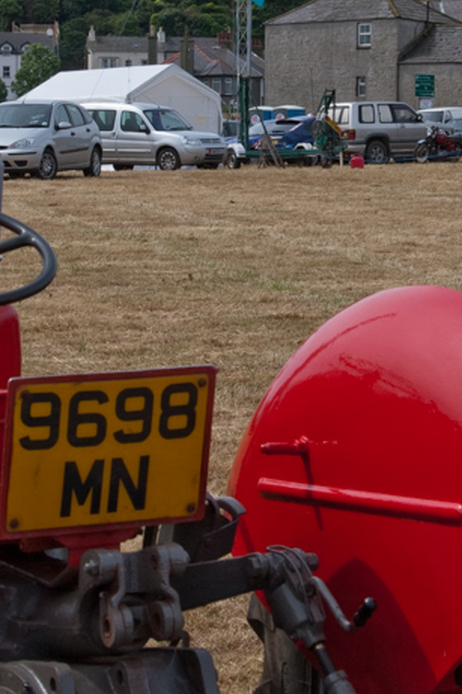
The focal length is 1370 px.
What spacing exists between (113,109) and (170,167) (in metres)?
1.83

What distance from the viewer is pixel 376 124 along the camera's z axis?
3519cm

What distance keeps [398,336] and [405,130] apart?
33.9 metres

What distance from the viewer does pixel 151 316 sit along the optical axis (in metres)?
9.55

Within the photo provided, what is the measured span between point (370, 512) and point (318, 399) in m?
0.23

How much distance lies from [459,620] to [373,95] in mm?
66958

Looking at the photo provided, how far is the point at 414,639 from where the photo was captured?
2093mm

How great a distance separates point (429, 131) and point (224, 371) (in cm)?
2934

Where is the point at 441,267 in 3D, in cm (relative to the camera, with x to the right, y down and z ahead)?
(192, -73, 1244)

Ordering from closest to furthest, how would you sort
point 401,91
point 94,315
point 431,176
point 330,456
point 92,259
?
point 330,456, point 94,315, point 92,259, point 431,176, point 401,91

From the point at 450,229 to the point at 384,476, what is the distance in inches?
554

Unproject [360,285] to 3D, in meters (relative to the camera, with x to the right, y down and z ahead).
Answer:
(1.07, -0.51, 11.30)

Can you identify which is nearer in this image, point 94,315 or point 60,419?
point 60,419

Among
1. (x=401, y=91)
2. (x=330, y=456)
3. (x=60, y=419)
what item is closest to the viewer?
(x=60, y=419)

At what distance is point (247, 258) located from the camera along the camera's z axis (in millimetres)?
13177

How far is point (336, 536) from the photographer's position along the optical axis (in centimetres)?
227

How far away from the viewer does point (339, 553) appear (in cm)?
227

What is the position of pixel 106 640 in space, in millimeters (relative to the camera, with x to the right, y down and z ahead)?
(-170, 398, 1933)

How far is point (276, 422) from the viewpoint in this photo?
2.41 meters

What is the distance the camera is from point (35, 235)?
2752 millimetres

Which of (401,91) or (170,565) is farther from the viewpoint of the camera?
(401,91)

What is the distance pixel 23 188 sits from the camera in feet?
76.5

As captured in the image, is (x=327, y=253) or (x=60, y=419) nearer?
(x=60, y=419)
